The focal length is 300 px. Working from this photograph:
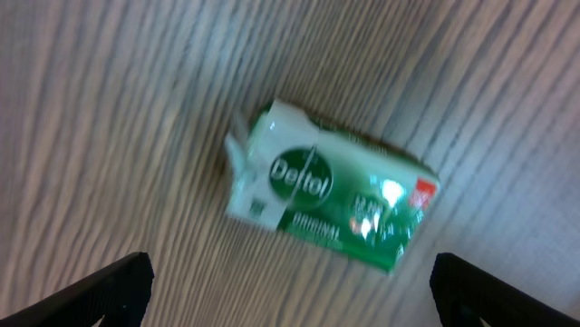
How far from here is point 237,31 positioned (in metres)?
0.137

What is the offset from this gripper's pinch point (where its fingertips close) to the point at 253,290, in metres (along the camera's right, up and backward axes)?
(-0.021, -0.044, -0.086)

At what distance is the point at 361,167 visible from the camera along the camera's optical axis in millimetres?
128

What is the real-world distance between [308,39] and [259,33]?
2.3 centimetres

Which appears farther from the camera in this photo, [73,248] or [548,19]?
[73,248]

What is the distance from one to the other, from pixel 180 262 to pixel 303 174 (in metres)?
0.101

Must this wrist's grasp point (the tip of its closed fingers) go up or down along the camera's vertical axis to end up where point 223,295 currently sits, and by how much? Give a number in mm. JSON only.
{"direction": "down", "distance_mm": 48}

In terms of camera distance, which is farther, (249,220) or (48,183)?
(48,183)

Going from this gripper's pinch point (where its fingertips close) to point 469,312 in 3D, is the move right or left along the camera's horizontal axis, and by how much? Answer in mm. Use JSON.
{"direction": "right", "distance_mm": 48}

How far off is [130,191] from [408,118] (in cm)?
15.3

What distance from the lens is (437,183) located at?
13.2cm

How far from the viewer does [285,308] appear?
185mm

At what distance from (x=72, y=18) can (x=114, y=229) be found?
11.1 centimetres

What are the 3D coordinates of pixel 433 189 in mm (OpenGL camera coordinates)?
(66, -12, -132)

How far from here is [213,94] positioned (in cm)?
14.6

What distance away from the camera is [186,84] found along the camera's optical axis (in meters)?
0.144

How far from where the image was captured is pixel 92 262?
0.176 meters

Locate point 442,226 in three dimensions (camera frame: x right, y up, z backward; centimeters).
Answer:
(8.8, -3.6, -16.6)

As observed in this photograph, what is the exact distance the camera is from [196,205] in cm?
16.4

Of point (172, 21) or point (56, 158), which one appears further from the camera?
point (56, 158)

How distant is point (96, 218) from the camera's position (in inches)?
6.59

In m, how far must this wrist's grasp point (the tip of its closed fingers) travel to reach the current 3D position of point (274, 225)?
0.042

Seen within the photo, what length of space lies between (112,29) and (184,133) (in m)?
0.058

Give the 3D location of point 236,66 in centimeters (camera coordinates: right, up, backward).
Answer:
(-2.4, 4.6, -14.1)
